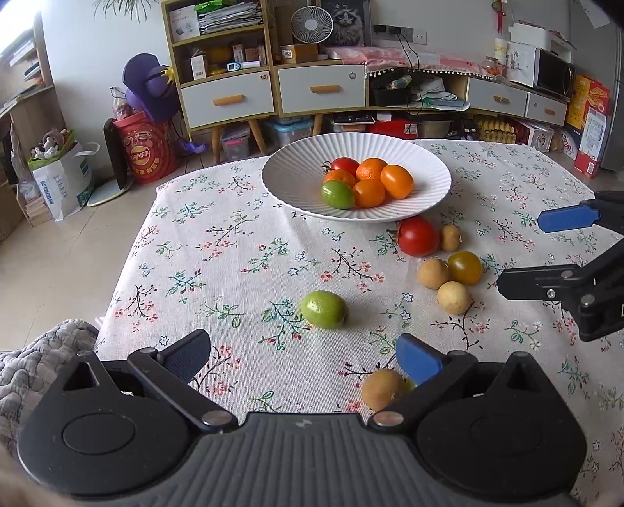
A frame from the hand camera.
[request] will need to grip the green fruit at (323, 309), how wide is it
[reply] It's about 3.3cm across.
[request] Looking at this photo, what's the depth of the orange tomato at (397, 182)?
[reply] It's 27.5cm away.
[request] Ranking the green fruit at (323, 309) and the white ribbed bowl at (293, 173) by distance from the camera, which comes out farther?
[reply] The white ribbed bowl is further away.
[request] The green fruit at (323, 309) is how far from the white ribbed bowl at (293, 173)?
[reply] Roughly 19.6cm in a straight line.
